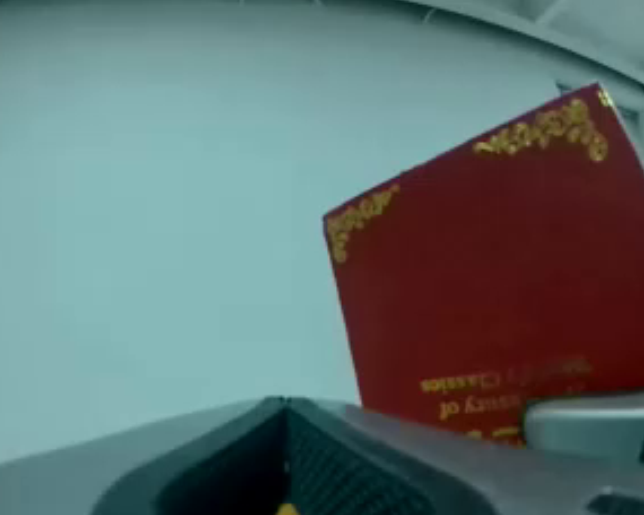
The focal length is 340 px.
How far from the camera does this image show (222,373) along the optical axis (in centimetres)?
106.2

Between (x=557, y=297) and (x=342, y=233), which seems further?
(x=342, y=233)

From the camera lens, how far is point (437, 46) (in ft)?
5.472

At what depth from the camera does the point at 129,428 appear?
3.101ft

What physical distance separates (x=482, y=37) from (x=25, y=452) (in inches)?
118.87

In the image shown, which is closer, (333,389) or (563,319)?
(563,319)

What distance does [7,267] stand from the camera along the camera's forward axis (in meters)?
0.911

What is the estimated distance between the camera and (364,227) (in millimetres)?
217

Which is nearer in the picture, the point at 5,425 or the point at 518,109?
the point at 5,425

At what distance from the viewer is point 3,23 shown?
1017 millimetres

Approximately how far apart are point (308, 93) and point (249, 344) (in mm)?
1048

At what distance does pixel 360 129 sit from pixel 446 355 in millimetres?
1356

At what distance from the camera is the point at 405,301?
205mm

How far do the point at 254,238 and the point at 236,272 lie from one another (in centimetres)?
13.7

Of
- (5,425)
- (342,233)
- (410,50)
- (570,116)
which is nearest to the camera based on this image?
(570,116)

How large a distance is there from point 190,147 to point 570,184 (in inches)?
49.57

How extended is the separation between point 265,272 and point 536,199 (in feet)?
3.479

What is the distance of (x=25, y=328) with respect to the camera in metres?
0.900

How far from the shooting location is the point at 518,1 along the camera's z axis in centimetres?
174.7

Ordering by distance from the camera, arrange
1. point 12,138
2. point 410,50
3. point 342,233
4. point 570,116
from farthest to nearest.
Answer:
point 410,50 → point 12,138 → point 342,233 → point 570,116

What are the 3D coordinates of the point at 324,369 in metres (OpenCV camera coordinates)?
(0.011, 0.386, 1.154)

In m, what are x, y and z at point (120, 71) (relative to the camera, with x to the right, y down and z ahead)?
(-0.828, -0.772, 1.153)

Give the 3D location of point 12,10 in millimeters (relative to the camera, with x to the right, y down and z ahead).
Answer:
(-1517, -1216, 1040)
